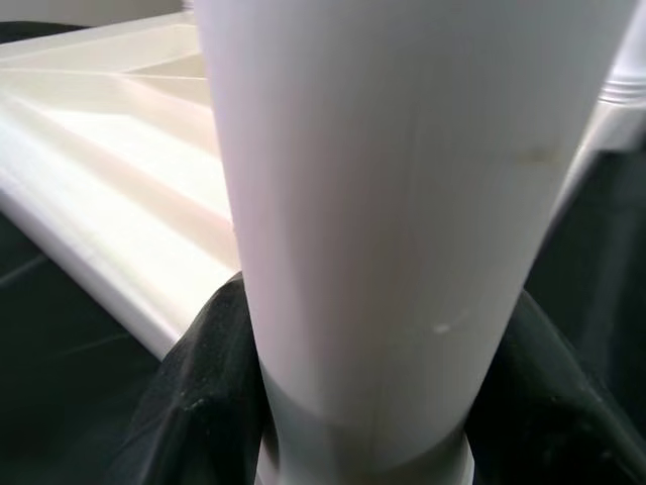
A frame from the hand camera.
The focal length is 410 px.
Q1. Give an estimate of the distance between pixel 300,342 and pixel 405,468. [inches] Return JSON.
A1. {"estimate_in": 1.1}

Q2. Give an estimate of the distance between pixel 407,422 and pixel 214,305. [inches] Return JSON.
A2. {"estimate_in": 1.4}

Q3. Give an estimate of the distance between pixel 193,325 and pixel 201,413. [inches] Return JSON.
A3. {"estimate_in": 0.6}

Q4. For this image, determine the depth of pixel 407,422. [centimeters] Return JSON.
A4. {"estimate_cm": 5.7}

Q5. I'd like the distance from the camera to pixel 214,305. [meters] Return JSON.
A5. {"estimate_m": 0.068}

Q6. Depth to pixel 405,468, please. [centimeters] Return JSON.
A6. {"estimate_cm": 6.1}

